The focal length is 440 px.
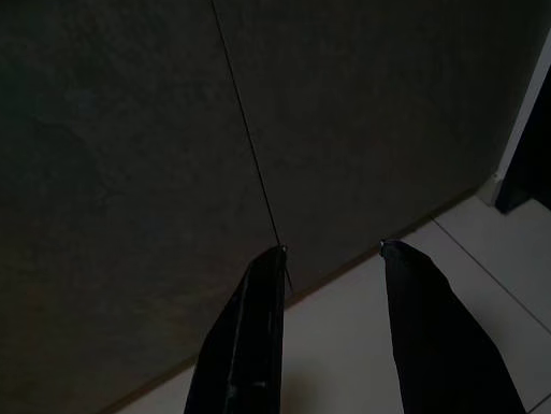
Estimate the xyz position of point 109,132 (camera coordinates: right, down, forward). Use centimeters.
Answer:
(-16.4, -7.4, 43.7)

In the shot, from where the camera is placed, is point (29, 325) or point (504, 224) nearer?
point (29, 325)

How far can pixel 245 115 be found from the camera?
506 mm

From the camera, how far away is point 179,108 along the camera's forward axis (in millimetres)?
457

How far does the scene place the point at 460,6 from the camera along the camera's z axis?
1.821 feet

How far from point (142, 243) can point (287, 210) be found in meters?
0.22

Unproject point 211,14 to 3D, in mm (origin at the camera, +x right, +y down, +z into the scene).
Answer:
(-60, -179, 402)

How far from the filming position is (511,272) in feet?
3.06

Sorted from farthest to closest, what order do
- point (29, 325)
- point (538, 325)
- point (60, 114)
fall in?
point (538, 325) → point (29, 325) → point (60, 114)

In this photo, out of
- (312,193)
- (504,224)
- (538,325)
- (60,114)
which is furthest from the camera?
(504,224)

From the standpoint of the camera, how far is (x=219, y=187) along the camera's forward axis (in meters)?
0.57

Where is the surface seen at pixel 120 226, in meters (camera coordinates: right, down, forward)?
(-0.184, 0.022, 0.530)

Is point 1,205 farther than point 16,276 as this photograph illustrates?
No

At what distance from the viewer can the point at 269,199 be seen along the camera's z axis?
0.64 meters

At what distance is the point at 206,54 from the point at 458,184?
2.294ft

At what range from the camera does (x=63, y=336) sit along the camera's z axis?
0.62 meters

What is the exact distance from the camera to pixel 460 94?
27.46 inches

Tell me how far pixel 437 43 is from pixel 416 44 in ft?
0.14

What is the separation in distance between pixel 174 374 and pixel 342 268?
414 mm

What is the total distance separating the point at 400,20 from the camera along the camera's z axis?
0.52 meters

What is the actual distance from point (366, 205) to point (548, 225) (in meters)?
0.52

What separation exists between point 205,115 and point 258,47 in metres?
0.09

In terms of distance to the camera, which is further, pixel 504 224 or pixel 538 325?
pixel 504 224
